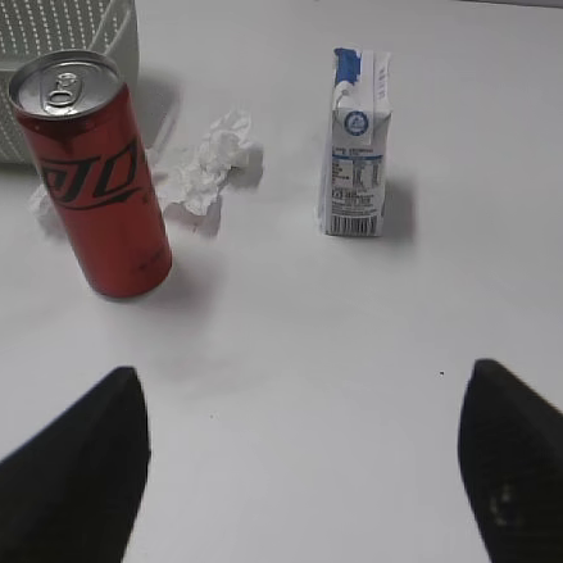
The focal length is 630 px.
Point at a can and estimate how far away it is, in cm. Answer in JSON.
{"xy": [71, 101], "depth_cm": 29.5}
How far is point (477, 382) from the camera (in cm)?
11.0
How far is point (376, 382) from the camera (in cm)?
36.0
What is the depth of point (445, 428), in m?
0.343
